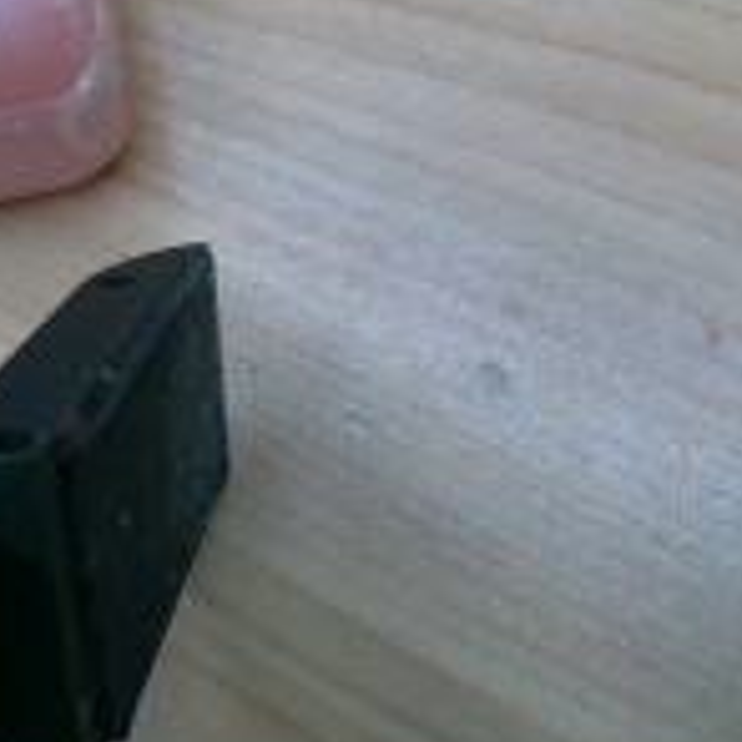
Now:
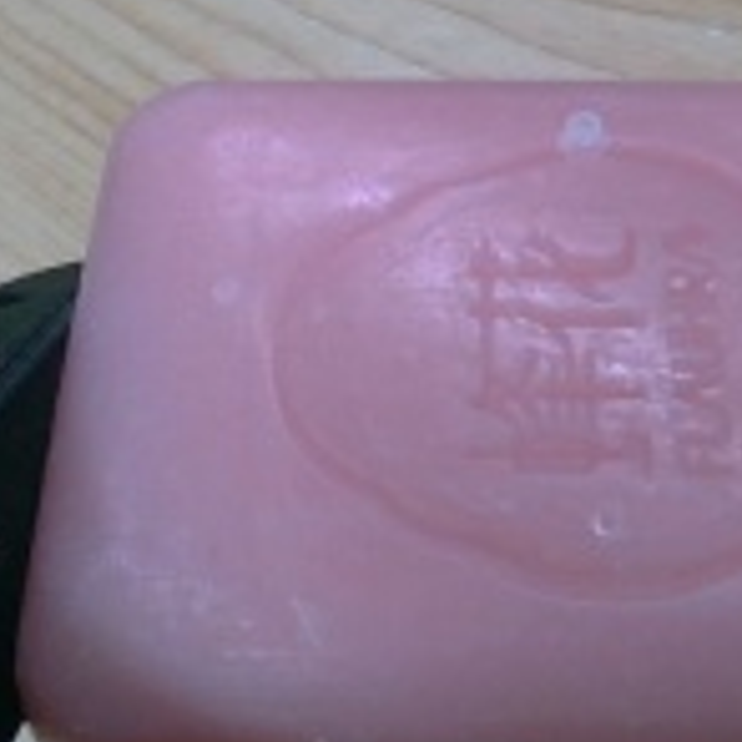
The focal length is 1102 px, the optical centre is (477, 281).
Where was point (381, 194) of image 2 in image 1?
moved
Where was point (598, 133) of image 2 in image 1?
moved
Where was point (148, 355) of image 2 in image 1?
out of view
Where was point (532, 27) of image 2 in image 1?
out of view
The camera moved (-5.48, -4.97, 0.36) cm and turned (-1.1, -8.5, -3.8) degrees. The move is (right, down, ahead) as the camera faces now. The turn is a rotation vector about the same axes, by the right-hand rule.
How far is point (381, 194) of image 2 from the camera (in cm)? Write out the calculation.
Same point in image 1: it moved, so can't triangulate
Estimated depth ≈ 7.8 cm
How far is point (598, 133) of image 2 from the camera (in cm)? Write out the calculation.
Same point in image 1: it moved, so can't triangulate
Estimated depth ≈ 8.0 cm
